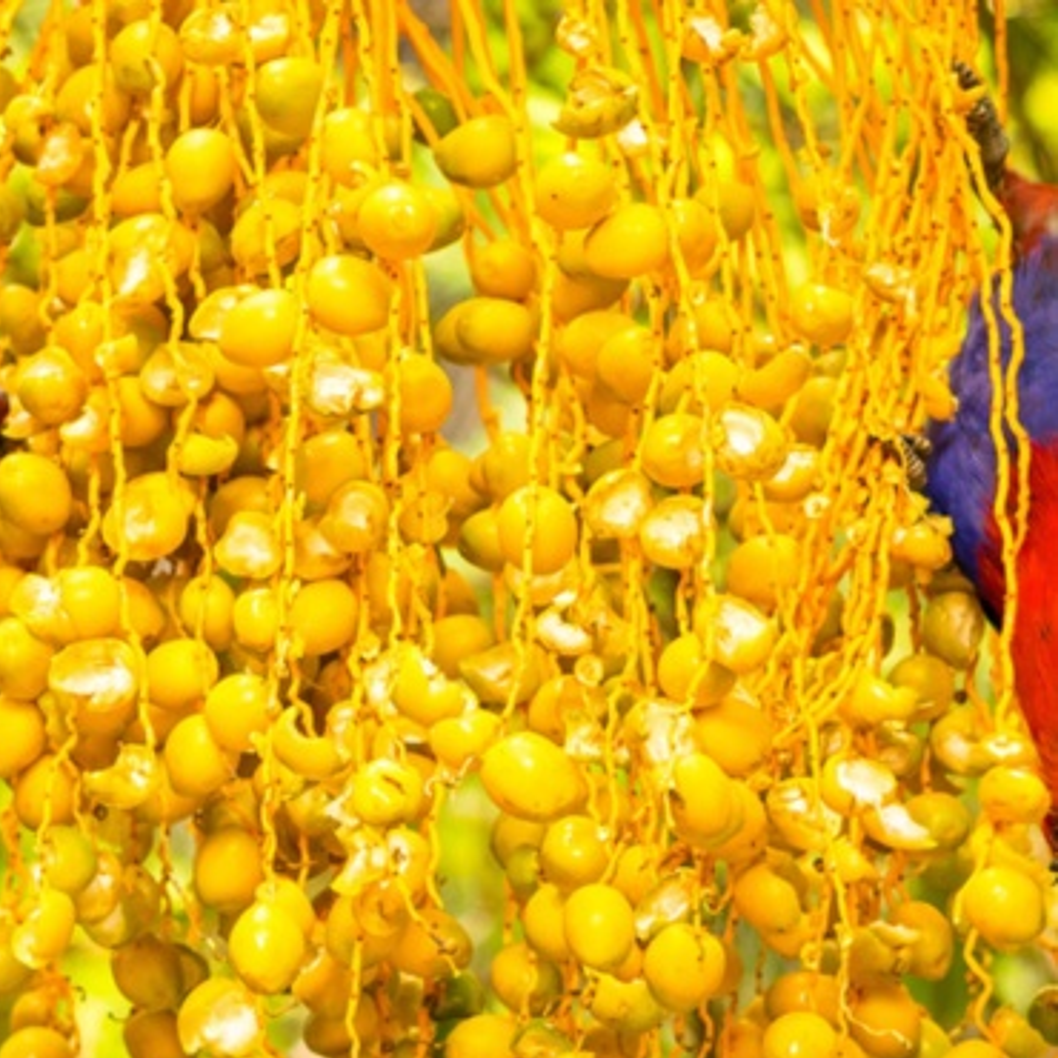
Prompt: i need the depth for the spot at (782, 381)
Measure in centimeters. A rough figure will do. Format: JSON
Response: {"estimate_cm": 81}

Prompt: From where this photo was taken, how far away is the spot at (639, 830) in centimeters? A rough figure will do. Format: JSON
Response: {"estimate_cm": 81}

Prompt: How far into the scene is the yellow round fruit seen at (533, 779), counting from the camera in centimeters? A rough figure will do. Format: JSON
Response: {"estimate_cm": 75}

